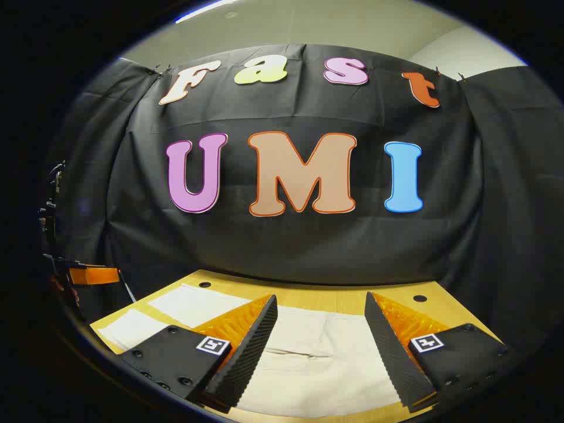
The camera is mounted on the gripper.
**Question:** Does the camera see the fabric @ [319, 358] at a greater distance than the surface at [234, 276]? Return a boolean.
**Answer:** false

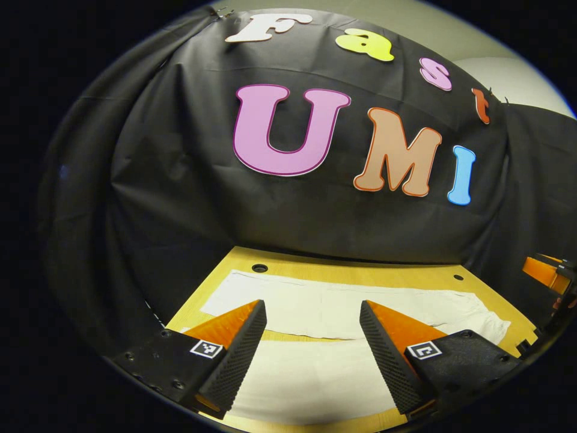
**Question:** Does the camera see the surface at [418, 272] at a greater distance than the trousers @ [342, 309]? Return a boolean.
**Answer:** true

